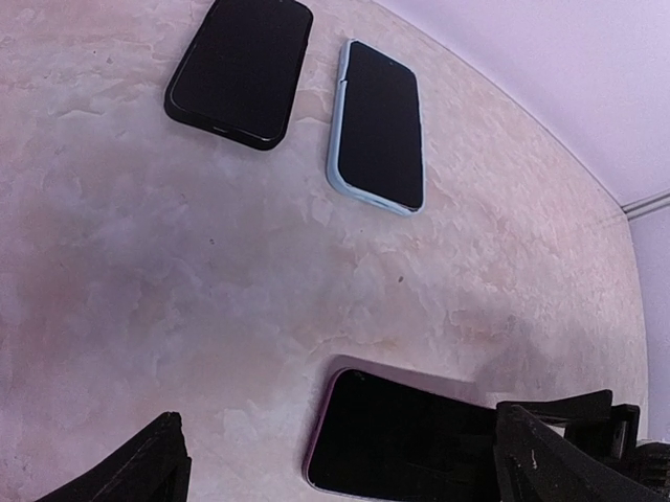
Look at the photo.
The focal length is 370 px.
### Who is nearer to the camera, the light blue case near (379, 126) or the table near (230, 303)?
table

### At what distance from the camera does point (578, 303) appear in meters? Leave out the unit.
0.384

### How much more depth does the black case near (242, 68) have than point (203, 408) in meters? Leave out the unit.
0.050

